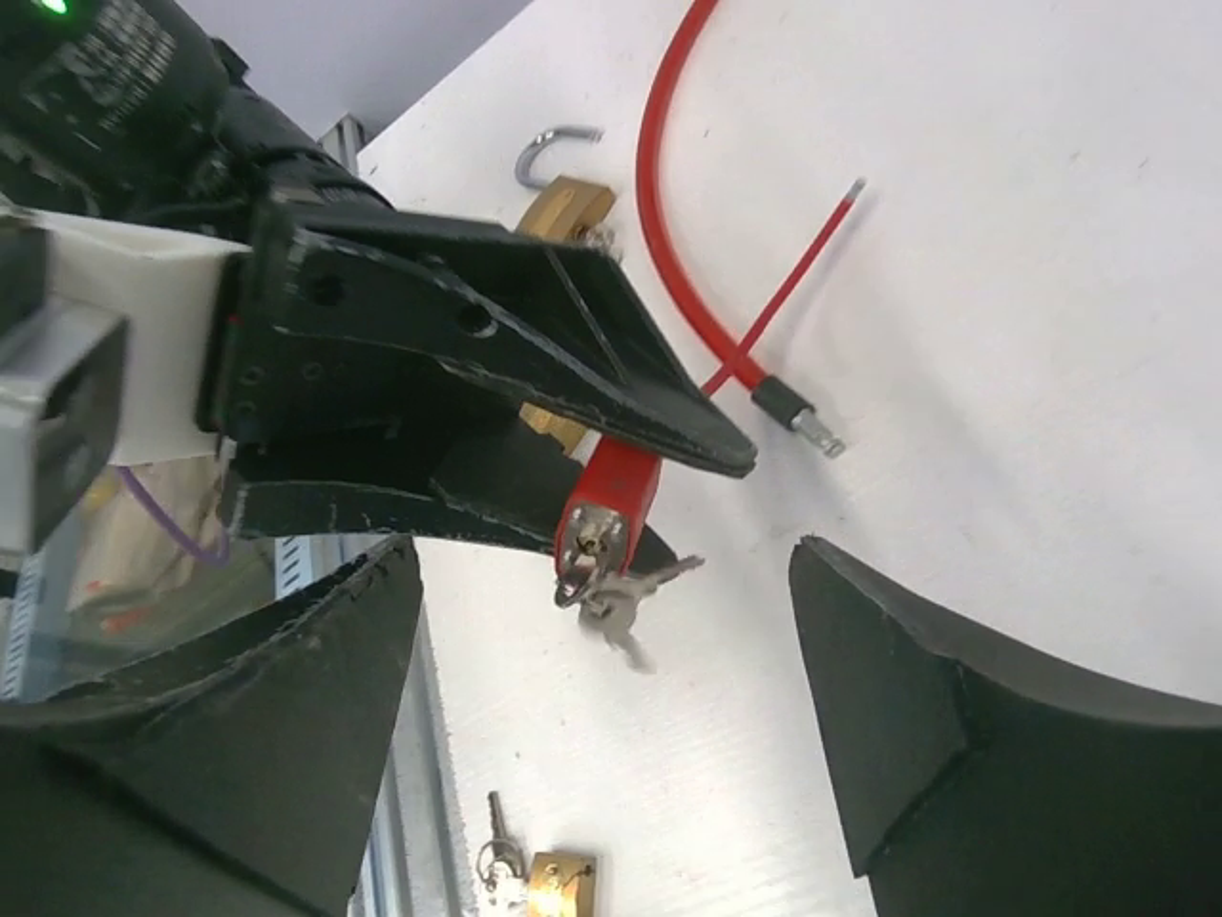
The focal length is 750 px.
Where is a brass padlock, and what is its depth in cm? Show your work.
Location: (562, 877)
Endpoints: (529, 884), (594, 884)
Size in pixels = 594 - 529 = 65 px
Physical size ~ 2.8 cm
Depth = focal length * physical size / size in pixels = 750 * 2.8 / 65 = 32.3 cm
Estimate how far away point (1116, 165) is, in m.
0.318
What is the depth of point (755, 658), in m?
0.317
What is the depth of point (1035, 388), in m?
0.299
